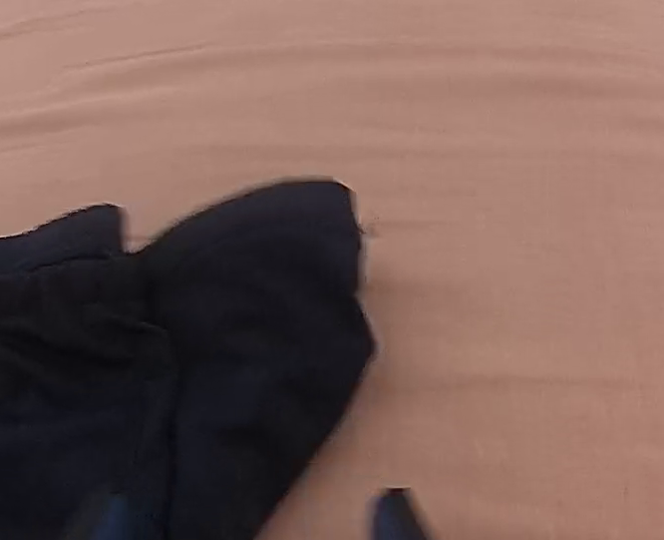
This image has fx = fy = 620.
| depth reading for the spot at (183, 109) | 24 centimeters |
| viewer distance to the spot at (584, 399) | 15 centimeters |
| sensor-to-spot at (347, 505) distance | 15 centimeters |
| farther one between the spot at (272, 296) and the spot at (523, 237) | the spot at (523, 237) |
